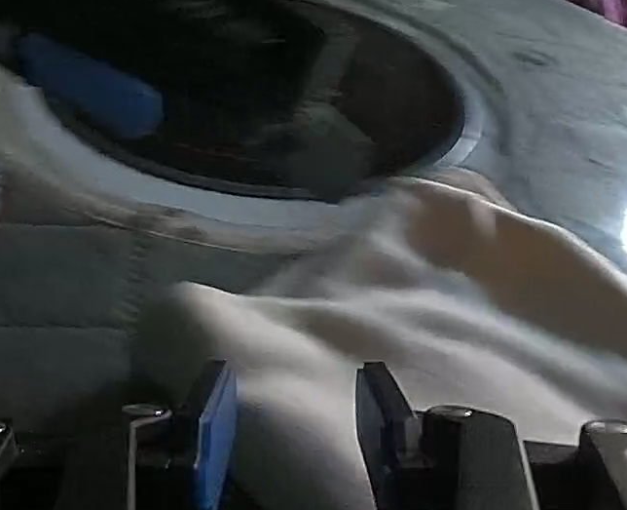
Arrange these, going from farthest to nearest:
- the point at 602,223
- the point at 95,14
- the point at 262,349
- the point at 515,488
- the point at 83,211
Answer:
the point at 602,223
the point at 83,211
the point at 262,349
the point at 95,14
the point at 515,488

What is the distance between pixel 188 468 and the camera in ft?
0.314

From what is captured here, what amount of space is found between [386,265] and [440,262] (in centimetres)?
2.1

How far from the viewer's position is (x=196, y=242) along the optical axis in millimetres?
267

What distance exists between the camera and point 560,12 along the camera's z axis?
55.6 cm

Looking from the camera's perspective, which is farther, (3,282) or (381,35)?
(381,35)

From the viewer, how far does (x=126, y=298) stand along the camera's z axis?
0.770 ft

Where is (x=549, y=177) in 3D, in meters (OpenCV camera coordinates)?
(0.118, -0.037, 0.346)

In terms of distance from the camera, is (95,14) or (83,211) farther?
(83,211)

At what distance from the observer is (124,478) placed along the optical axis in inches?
3.16

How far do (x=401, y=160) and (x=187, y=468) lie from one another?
263mm

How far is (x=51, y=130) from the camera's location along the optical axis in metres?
0.301

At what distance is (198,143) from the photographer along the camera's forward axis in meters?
0.320

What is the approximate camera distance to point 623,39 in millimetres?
540

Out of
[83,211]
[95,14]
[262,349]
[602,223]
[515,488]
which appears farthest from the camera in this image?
[602,223]

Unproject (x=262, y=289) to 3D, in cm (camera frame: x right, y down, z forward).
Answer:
(-1.7, 1.2, 24.5)

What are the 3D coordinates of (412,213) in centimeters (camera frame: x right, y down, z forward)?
(3.6, -1.5, 25.9)

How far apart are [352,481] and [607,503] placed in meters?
0.099

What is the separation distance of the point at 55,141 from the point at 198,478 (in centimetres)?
23.4

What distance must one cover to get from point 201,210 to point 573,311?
147 millimetres

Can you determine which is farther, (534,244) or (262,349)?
(534,244)

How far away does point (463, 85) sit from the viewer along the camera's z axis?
0.413 metres

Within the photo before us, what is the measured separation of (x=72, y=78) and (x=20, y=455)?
9.7cm
